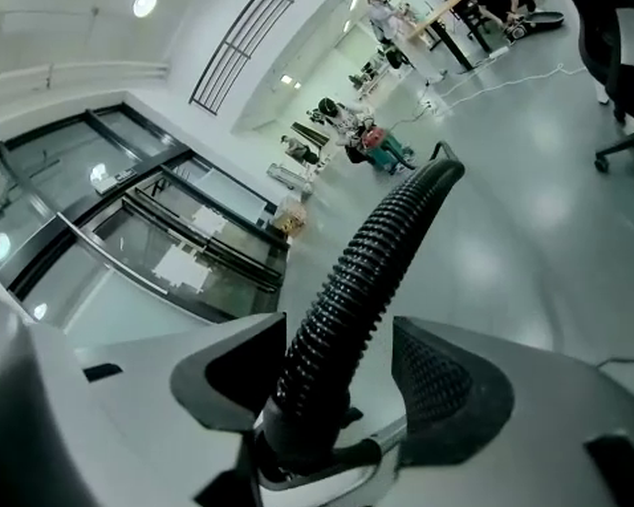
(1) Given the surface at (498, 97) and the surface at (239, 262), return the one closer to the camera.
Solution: the surface at (498, 97)
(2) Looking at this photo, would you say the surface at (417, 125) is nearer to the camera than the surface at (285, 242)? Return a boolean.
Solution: true
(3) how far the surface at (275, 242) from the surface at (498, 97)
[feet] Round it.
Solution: 11 feet
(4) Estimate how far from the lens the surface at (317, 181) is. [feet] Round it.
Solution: 15 feet
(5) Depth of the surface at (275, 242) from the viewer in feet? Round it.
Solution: 11 feet
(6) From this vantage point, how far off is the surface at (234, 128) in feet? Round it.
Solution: 14 feet
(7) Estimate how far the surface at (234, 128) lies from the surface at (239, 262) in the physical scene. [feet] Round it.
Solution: 12 feet
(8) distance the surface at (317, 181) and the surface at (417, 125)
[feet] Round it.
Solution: 10 feet
